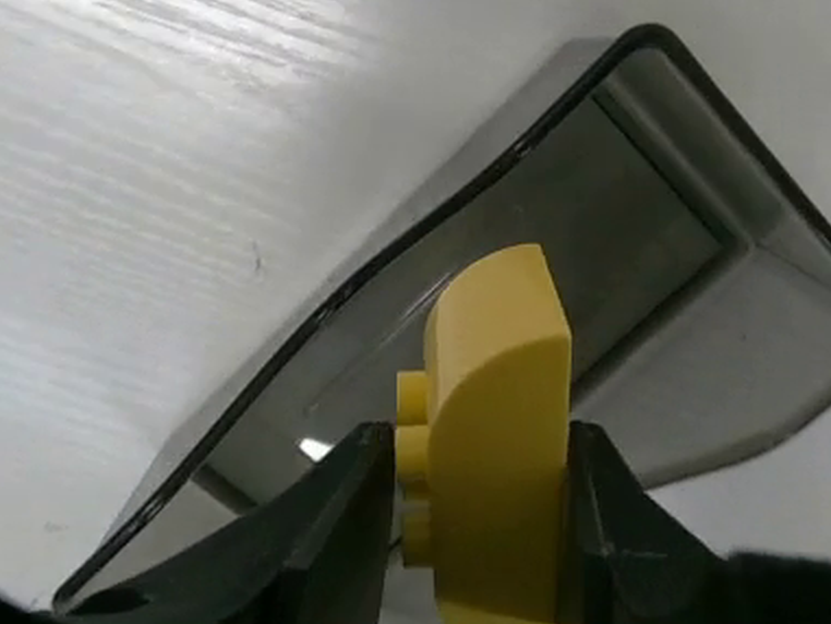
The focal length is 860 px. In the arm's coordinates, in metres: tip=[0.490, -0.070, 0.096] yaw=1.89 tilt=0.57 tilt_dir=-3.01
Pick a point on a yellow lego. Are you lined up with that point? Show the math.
Yellow lego: pixel (498, 448)
Spot straight below the gripper: (428, 321)
Gap right in the image ~ 0.004 m
Gap up in the image ~ 0.016 m (as if seen from straight overhead; perspective puts the point's pixel below the landing spot)
Image right, in the arm's axes = (cos(yaw), sin(yaw)) = (cos(1.89), sin(1.89)) = (-0.314, 0.949)
Image up, in the arm's axes = (-sin(yaw), cos(yaw)) = (-0.949, -0.314)
Move = gap right * image right + gap up * image up = 0.004 * (-0.314, 0.949) + 0.016 * (-0.949, -0.314) = (-0.016, -0.001) m
Goal = tip + move = (0.490, -0.070) + (-0.016, -0.001) = (0.474, -0.071) m
Length of the move = sqrt((-0.016)**2 + (-0.001)**2) = 0.016 m
Lined up (within 0.02 m)? 0.016 < 0.02, so yes
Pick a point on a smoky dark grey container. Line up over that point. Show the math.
Smoky dark grey container: pixel (714, 267)
Spot straight below the gripper: (428, 321)
Gap right in the image ~ 0.073 m
Gap up in the image ~ 0.014 m
Image right, in the arm's axes = (cos(yaw), sin(yaw)) = (cos(1.89), sin(1.89)) = (-0.314, 0.949)
Image up, in the arm's axes = (-sin(yaw), cos(yaw)) = (-0.949, -0.314)
Move = gap right * image right + gap up * image up = 0.073 * (-0.314, 0.949) + 0.014 * (-0.949, -0.314) = (-0.036, 0.065) m
Goal = tip + move = (0.490, -0.070) + (-0.036, 0.065) = (0.454, -0.005) m
Length of the move = sqrt((-0.036)**2 + 0.065**2) = 0.074 m
Lined up already (within 0.02 m)? 0.074 >= 0.02, so no
